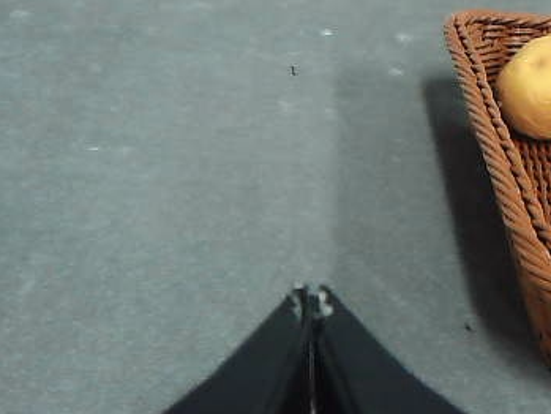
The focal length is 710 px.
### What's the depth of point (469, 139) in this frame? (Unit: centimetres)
43.8 cm.

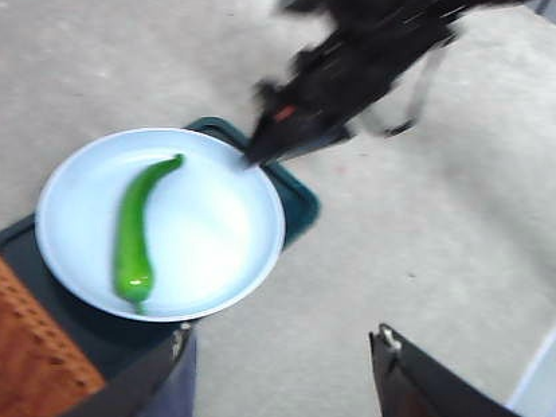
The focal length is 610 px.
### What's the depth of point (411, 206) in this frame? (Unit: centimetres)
61.0 cm.

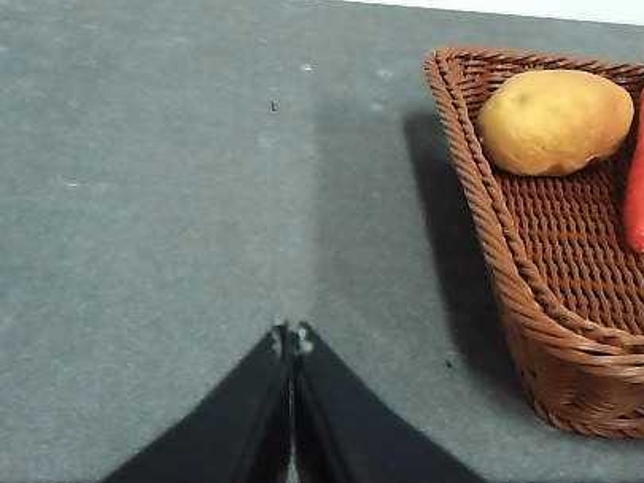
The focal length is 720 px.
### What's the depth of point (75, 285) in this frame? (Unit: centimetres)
32.1 cm.

